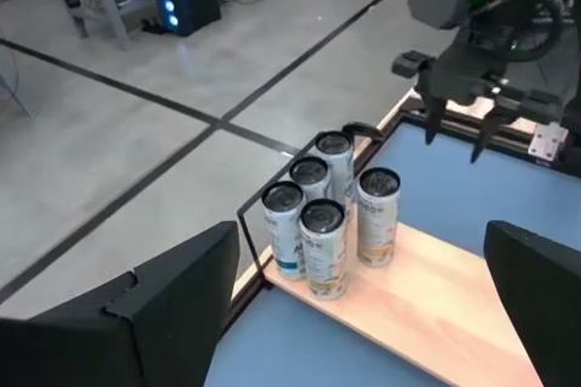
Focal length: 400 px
Gripper needs to go left or right to reach the orange-labelled can? Reply in plain English.
Answer:
The orange-labelled can lies to the gripper's right.
Checking: how far is the orange-labelled can from my camera right now? Report lengths in centimetres. Reply in plain English.
Answer:
Seen from the camera, the orange-labelled can lies at a depth of 52.4 centimeters.
